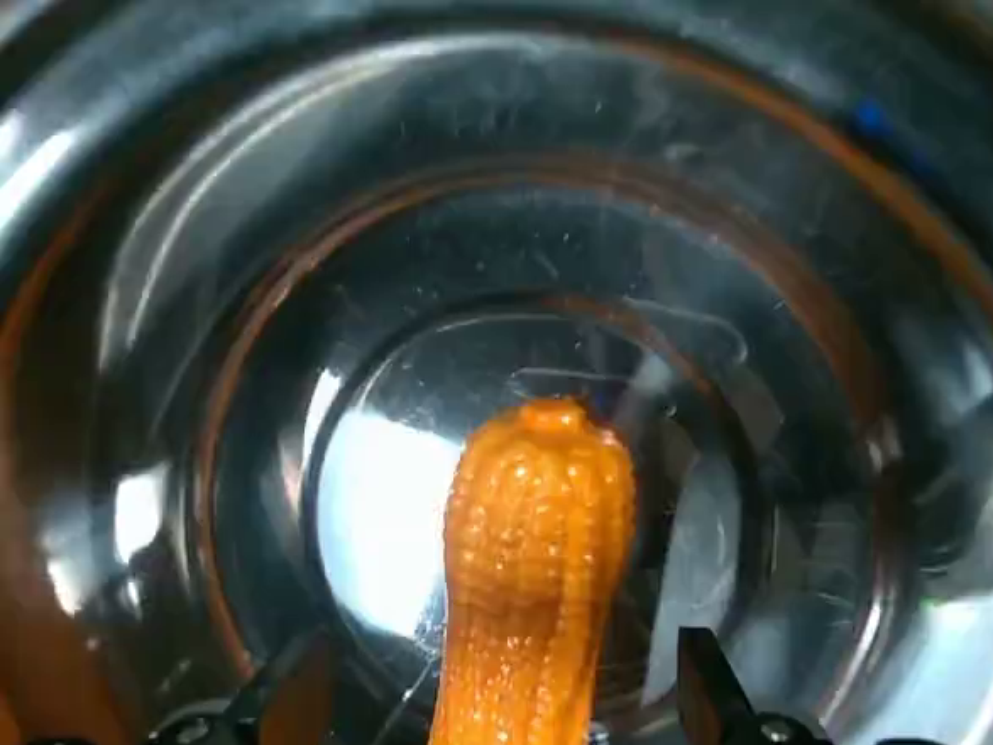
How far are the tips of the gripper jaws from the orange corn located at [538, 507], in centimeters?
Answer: approx. 3.3 centimeters
